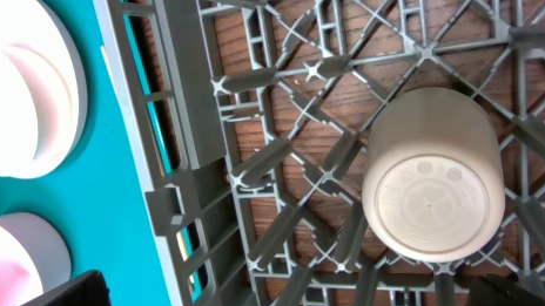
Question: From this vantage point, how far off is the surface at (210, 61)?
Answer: About 283 mm

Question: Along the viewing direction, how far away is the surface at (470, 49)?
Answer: About 227 mm

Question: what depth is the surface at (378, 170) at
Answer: About 160 mm

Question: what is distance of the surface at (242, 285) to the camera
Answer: About 320 mm

